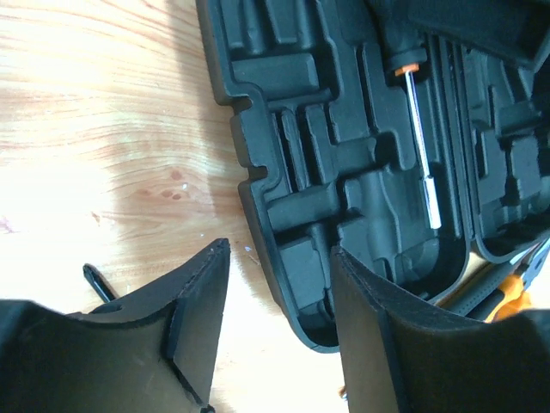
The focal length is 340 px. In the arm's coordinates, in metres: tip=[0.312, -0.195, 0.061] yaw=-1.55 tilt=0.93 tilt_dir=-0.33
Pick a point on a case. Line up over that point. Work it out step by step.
Case: pixel (321, 129)
Going straight down, the gripper lands at: (261, 245)
Error right in the image ≈ 0.034 m
Error up in the image ≈ 0.061 m
Image right, in the arm's axes = (cos(yaw), sin(yaw)) = (cos(-1.55), sin(-1.55)) = (0.021, -1.000)
Image up, in the arm's axes = (-sin(yaw), cos(yaw)) = (1.000, 0.021)
Move = error right × image right + error up × image up = 0.034 × (0.021, -1.000) + 0.061 × (1.000, 0.021) = (0.062, -0.033) m
New position = tip + move = (0.312, -0.195) + (0.062, -0.033) = (0.374, -0.228) m
Distance to move = √(0.062² + (-0.033)²) = 0.070 m
Already lined up (within 0.02 m)? 0.070 ≥ 0.02, so no
